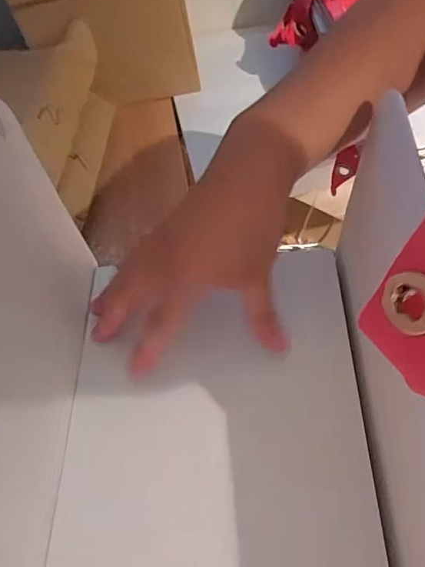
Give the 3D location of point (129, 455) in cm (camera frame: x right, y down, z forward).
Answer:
(-5.1, 11.7, 30.3)

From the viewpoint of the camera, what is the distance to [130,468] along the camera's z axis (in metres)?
0.30

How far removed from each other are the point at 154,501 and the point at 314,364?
0.14m

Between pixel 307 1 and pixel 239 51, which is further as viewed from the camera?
pixel 239 51

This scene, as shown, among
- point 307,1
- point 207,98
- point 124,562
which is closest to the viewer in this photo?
point 124,562

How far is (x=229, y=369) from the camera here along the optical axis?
303 mm

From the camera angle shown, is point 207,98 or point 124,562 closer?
point 124,562

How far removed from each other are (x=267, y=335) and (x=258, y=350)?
0.01 meters

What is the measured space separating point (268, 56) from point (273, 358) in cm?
80.9

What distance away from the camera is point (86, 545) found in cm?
27.4

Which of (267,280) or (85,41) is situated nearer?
(267,280)

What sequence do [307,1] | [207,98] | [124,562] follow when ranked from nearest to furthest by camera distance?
[124,562] < [307,1] < [207,98]

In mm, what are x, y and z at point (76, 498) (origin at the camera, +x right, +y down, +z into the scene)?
(-81, 137, 289)

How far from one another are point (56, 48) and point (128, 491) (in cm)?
67.6

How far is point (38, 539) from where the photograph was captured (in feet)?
0.89

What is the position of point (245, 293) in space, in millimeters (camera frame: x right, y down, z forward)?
(25, 10, 298)

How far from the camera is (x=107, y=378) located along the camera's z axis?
12.57 inches

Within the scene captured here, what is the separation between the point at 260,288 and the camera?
299mm

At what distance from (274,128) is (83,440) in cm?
22.6

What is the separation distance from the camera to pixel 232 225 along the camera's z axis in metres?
0.29

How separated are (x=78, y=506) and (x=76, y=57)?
2.216ft

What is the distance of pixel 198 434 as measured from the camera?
30.1cm

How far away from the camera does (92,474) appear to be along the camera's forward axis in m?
0.30
